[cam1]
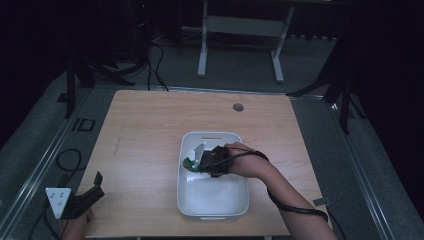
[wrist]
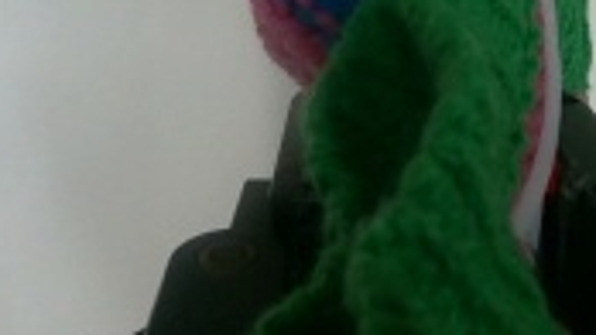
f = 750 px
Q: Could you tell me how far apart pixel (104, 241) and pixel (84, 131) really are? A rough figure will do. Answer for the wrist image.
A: About 3 centimeters
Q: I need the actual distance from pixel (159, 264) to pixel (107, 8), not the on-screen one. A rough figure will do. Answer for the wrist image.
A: About 6 centimeters
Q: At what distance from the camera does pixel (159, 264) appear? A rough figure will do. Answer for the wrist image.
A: About 19 centimeters
